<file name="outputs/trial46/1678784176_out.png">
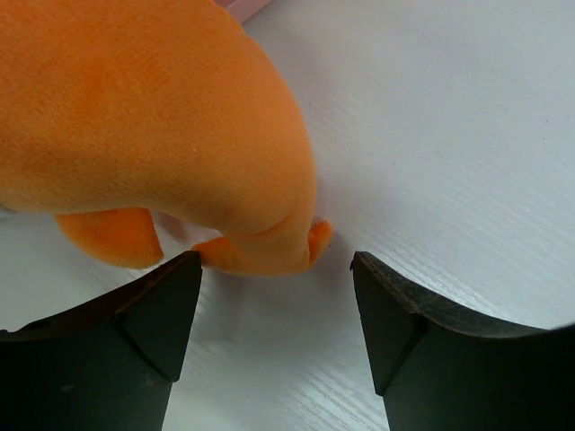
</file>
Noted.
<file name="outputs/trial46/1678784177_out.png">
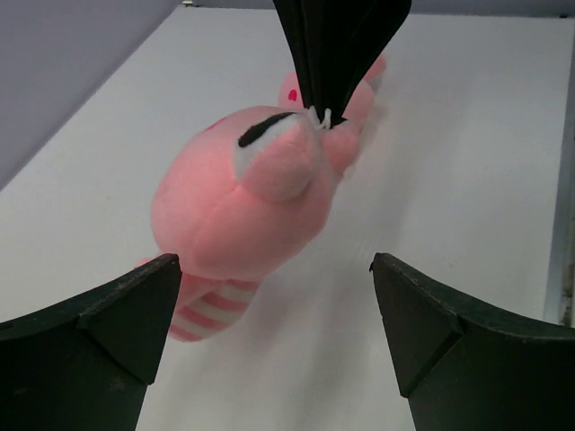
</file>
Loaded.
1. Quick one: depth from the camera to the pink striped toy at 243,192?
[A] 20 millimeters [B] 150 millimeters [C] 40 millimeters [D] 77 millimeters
[B] 150 millimeters
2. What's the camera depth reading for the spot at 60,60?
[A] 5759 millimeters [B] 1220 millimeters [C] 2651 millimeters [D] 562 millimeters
[D] 562 millimeters
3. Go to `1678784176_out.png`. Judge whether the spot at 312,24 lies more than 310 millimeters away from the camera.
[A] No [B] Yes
[A] No
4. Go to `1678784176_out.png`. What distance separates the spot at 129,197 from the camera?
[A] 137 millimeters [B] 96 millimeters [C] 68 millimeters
[B] 96 millimeters
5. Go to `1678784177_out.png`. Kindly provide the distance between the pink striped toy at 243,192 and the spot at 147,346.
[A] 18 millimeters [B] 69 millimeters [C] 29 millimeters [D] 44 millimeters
[B] 69 millimeters
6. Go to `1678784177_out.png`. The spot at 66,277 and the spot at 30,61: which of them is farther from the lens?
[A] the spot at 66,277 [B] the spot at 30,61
[B] the spot at 30,61
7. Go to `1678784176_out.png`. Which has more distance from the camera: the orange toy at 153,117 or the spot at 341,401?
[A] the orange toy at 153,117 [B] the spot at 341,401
[B] the spot at 341,401
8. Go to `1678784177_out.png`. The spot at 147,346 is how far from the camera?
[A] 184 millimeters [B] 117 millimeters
[B] 117 millimeters
